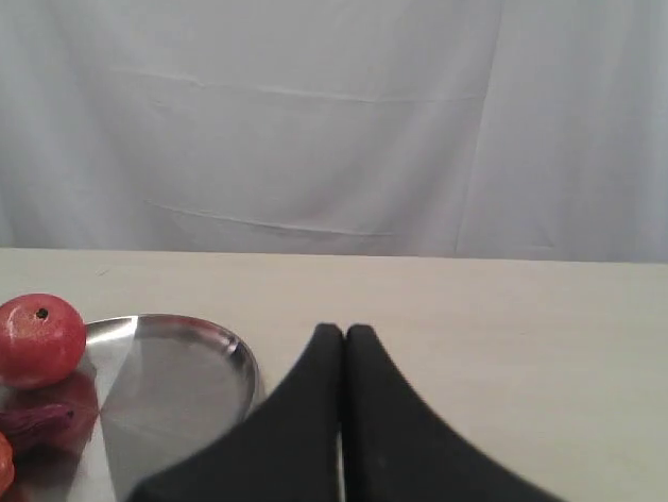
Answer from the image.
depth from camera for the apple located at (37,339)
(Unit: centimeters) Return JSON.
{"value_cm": 43.5}
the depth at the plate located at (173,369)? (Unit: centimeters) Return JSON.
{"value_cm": 48.7}
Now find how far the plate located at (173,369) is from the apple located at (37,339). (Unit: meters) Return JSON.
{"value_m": 0.115}
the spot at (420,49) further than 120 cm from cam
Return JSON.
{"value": false}
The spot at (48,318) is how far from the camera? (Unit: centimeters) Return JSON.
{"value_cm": 44.8}
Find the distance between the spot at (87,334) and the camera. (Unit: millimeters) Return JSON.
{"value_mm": 533}
